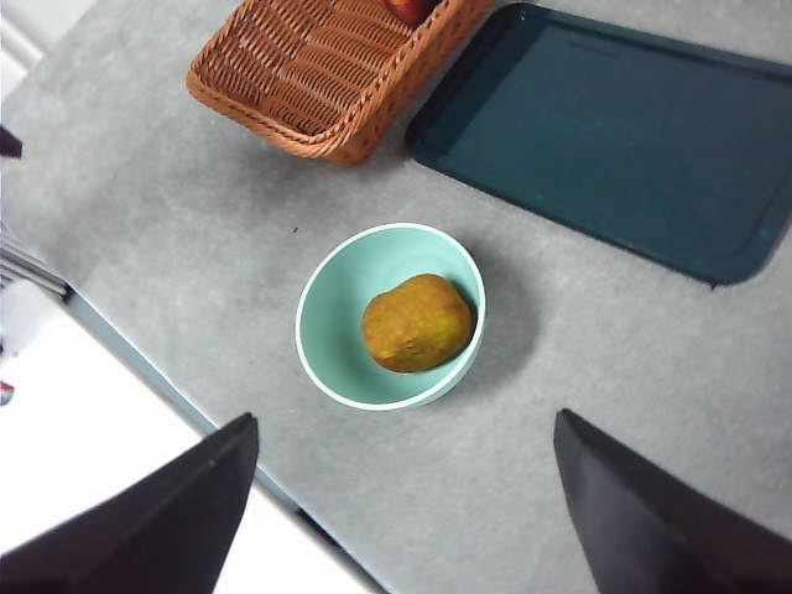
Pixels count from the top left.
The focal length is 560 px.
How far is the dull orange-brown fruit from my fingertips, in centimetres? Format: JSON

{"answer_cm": 21.2}

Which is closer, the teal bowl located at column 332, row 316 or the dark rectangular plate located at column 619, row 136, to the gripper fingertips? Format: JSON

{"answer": "teal bowl"}

